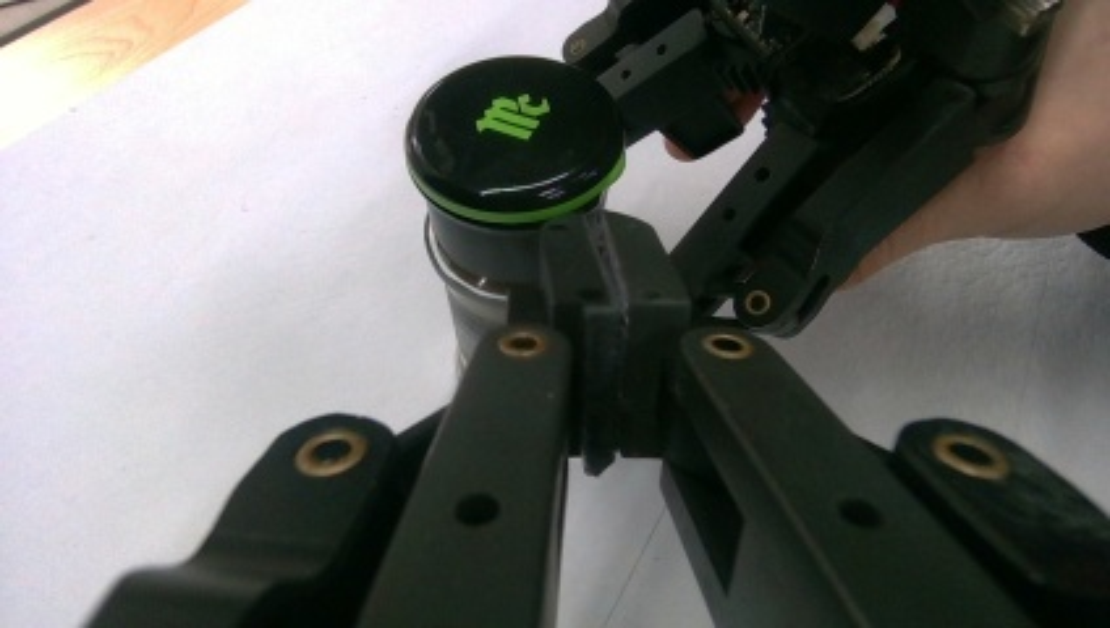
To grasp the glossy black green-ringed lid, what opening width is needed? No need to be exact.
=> Somewhere near 4 cm.
